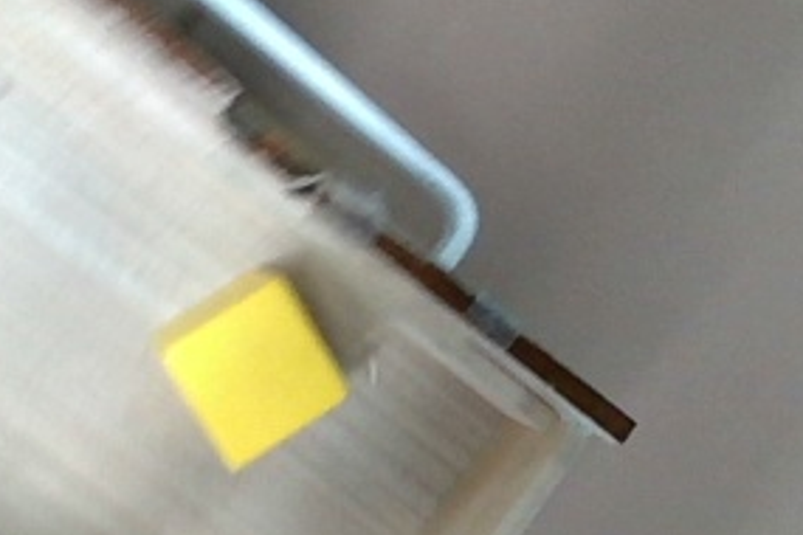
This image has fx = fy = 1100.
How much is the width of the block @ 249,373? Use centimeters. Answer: 5.3 centimeters.
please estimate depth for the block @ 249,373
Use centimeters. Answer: 38.0 centimeters.
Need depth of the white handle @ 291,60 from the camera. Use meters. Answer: 0.407 meters.
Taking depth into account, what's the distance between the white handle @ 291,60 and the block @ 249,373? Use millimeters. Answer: 118 millimeters.
